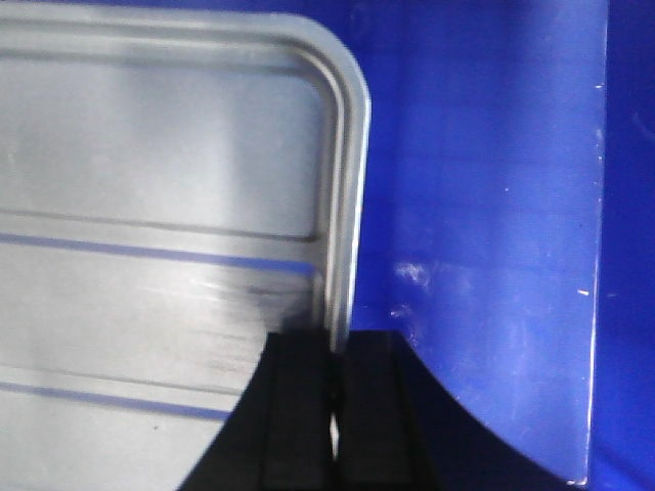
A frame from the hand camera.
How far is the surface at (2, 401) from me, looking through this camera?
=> approximately 14.4 centimeters
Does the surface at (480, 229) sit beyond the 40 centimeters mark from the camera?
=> no
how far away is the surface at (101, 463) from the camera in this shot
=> approximately 14.4 centimeters
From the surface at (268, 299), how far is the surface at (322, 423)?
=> approximately 4.8 centimeters
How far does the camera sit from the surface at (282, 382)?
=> approximately 9.3 centimeters
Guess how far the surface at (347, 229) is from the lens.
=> approximately 11.7 centimeters
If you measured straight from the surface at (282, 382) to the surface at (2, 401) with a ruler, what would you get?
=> approximately 10.0 centimeters
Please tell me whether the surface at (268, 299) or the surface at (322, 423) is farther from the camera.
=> the surface at (268, 299)
